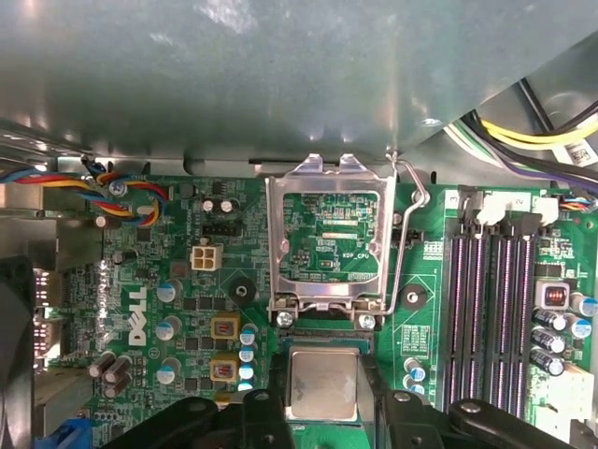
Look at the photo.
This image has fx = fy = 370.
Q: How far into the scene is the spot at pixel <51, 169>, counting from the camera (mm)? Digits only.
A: 161
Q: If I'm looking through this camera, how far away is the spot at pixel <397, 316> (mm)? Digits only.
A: 163
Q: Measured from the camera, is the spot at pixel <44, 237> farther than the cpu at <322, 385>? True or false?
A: False.
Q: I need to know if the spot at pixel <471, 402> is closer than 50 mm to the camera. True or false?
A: False.
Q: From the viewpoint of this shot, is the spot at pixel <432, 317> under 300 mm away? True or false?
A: True.
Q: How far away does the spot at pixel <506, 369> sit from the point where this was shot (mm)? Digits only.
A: 156
